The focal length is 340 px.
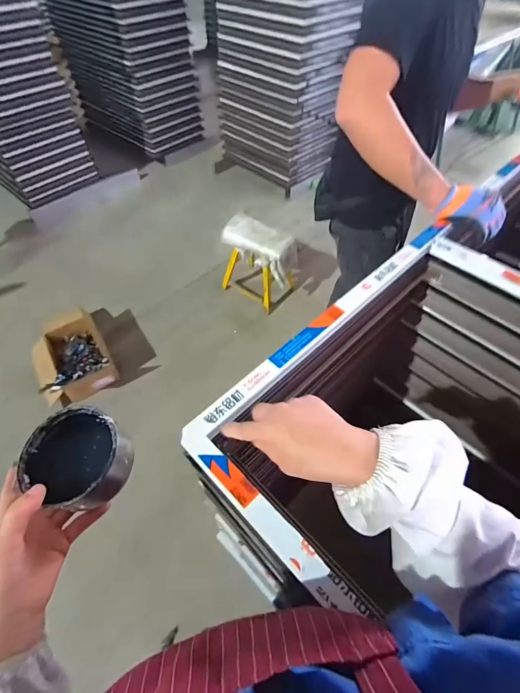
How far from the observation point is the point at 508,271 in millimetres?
617

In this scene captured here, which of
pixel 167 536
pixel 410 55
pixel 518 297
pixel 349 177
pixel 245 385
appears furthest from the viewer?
pixel 167 536

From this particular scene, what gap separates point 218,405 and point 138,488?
3.667 feet

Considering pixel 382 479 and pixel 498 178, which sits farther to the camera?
pixel 498 178

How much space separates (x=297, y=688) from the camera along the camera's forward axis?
0.219m

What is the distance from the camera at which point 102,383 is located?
70.98 inches

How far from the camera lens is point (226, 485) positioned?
0.385m

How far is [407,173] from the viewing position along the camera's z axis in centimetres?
66.9

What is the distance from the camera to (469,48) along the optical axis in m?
0.801

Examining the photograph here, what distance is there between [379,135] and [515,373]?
22.02 inches

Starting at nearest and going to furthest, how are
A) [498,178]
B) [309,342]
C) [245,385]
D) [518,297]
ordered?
[245,385], [309,342], [518,297], [498,178]

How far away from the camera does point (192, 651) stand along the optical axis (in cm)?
26.0

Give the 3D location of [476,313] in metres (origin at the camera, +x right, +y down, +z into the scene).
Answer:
(0.444, -0.068, 0.706)

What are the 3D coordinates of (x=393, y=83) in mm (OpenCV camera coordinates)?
(259, -510, 665)

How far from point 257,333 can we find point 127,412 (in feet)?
2.953

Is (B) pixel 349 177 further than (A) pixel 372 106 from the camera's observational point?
Yes

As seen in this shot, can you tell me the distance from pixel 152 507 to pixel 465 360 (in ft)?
4.128

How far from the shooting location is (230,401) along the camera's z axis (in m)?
0.453

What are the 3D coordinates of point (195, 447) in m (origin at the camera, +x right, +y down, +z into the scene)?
(-0.078, 0.122, 0.417)

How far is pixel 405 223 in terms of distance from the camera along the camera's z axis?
117.6 cm

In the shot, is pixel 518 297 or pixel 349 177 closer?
pixel 518 297

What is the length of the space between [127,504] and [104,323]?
1177 mm

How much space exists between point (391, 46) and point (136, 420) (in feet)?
4.479
